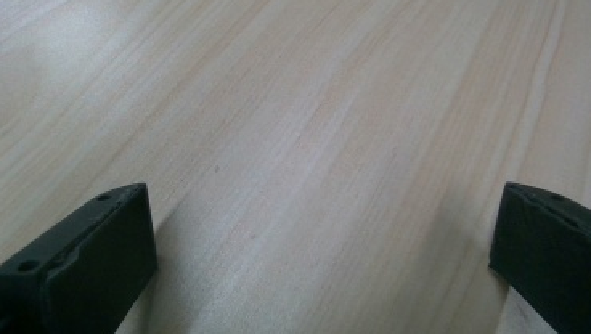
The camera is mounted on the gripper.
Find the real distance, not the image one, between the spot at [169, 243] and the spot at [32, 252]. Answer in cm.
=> Around 4.3 cm, point to point.
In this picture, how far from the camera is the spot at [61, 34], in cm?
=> Its depth is about 13.9 cm.
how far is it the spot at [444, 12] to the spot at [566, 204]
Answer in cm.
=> It comes to 10.3 cm.
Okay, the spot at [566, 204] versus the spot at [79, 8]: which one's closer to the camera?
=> The spot at [566, 204], by the look of it.
